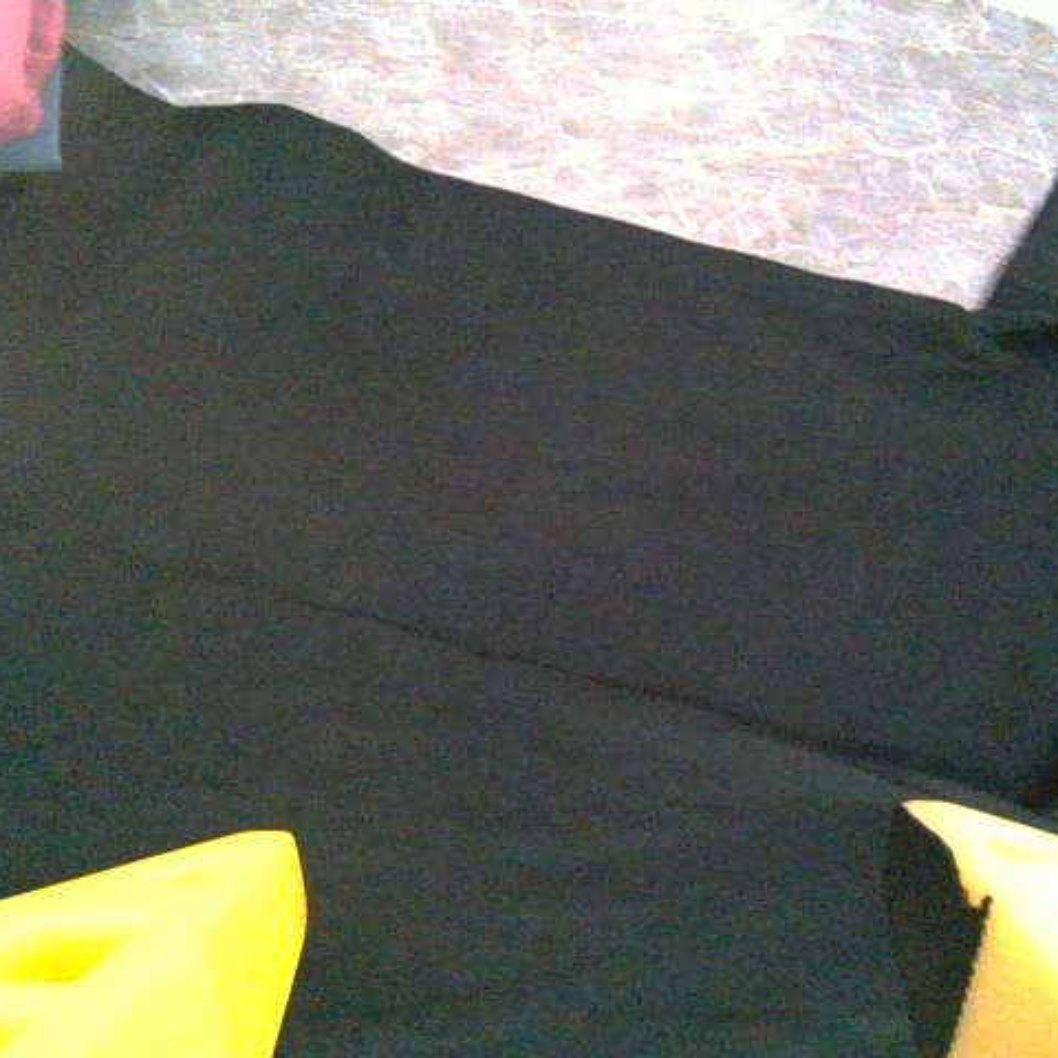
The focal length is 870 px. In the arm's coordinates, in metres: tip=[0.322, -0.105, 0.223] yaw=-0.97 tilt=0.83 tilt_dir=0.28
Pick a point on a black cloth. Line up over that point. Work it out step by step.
Black cloth: at (563, 563)
Spot straight below the gripper: (390, 832)
Gap right in the picture ~ 0.058 m
Gap up in the picture ~ 0.096 m
Picture right, in the arm's axes = (cos(yaw), sin(yaw)) = (cos(-0.97), sin(-0.97)) = (0.565, -0.825)
Picture up, in the arm's axes = (-sin(yaw), cos(yaw)) = (0.825, 0.565)
Move = gap right * picture right + gap up * picture up = 0.058 * (0.565, -0.825) + 0.096 * (0.825, 0.565) = (0.112, 0.006) m
Goal = tip + move = (0.322, -0.105) + (0.112, 0.006) = (0.434, -0.099) m
Distance to move = sqrt(0.112**2 + 0.006**2) = 0.112 m
Lined up to begin with (within 0.02 m)? 0.112 >= 0.02, so no
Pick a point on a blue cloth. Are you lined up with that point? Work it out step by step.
Blue cloth: at (40, 153)
Spot straight below the gripper: (390, 832)
Gap right in the picture ~ -0.130 m
Gap up in the picture ~ 0.209 m
Picture right, in the arm's axes = (cos(yaw), sin(yaw)) = (cos(-0.97), sin(-0.97)) = (0.565, -0.825)
Picture up, in the arm's axes = (-sin(yaw), cos(yaw)) = (0.825, 0.565)
Move = gap right * picture right + gap up * picture up = -0.130 * (0.565, -0.825) + 0.209 * (0.825, 0.565) = (0.099, 0.225) m
Goal = tip + move = (0.322, -0.105) + (0.099, 0.225) = (0.421, 0.120) m
Distance to move = sqrt(0.099**2 + 0.225**2) = 0.246 m
Lined up (within 0.02 m)? 0.246 >= 0.02, so no
